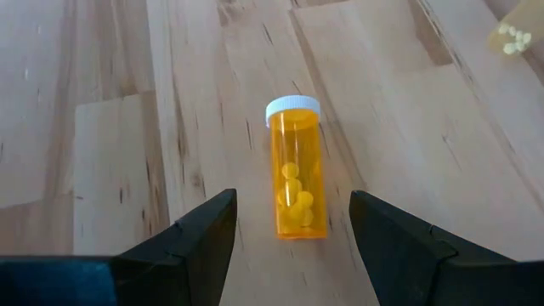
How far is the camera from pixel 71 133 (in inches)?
5.70

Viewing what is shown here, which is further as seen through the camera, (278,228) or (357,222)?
(278,228)

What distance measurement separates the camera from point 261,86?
15.7cm

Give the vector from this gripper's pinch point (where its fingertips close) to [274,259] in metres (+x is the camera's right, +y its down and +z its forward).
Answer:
(-0.010, 0.028, 0.015)

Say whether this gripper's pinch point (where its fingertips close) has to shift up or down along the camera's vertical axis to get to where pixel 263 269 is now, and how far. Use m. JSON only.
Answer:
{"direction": "down", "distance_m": 0.032}

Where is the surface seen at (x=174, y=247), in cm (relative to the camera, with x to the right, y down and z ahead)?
(-2.2, 2.1, 6.1)

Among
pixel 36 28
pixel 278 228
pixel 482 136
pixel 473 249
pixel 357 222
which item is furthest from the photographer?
pixel 36 28

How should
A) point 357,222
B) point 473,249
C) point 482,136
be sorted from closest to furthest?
point 473,249 < point 357,222 < point 482,136

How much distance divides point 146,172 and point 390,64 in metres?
0.15

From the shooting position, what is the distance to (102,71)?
0.16 m

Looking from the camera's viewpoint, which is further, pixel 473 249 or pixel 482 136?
pixel 482 136

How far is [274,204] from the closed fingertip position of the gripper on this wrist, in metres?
0.03

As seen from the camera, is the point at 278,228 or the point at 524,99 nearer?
the point at 278,228

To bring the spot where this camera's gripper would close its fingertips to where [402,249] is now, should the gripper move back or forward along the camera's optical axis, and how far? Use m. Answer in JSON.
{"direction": "back", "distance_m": 0.037}

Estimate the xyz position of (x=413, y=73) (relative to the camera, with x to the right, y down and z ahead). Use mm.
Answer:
(83, -48, 162)

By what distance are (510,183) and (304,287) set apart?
0.12 m

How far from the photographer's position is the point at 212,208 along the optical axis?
8.5 centimetres

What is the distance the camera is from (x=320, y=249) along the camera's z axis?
0.13 meters

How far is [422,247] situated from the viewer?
6.5 cm

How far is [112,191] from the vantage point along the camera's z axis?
0.440 feet

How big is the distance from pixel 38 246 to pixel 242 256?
3.67 inches

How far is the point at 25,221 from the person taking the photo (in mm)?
128

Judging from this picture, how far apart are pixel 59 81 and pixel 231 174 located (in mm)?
116

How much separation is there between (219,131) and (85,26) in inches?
4.55

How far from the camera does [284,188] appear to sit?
127mm

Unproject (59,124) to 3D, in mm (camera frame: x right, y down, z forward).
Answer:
(-115, -17, 147)

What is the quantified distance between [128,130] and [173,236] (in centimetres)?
10.1
